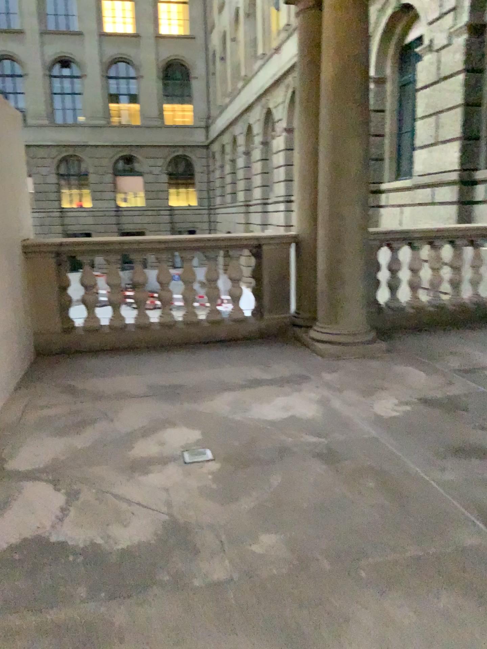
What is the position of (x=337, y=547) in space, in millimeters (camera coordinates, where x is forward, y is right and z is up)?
(1937, 341, -828)

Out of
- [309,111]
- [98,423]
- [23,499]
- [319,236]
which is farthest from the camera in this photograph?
[309,111]

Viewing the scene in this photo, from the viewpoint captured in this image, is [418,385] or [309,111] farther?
[309,111]

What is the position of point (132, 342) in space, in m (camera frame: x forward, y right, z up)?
(4.87, -1.00, -0.23)

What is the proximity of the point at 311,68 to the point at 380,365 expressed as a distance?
2671 mm

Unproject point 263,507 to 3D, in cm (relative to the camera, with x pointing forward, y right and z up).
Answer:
(222, 9, -78)

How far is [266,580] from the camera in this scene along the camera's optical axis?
1772 millimetres

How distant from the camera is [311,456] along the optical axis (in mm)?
2693

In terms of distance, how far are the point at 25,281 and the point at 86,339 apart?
0.72 meters

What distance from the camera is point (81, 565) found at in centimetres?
187

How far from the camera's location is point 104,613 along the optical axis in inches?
64.4

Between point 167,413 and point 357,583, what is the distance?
1.83 m

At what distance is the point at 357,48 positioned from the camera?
406cm

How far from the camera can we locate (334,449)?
9.10ft

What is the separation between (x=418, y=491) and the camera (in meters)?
2.32

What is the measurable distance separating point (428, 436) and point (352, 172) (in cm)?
224

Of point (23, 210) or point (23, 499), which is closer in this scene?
point (23, 499)

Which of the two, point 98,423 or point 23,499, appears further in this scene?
point 98,423

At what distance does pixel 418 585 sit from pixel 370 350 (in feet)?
9.68

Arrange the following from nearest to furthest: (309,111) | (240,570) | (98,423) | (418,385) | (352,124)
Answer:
(240,570), (98,423), (418,385), (352,124), (309,111)

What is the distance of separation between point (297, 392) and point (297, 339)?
4.49ft

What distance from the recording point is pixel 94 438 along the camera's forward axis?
2969 mm

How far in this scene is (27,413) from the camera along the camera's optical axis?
3396 mm
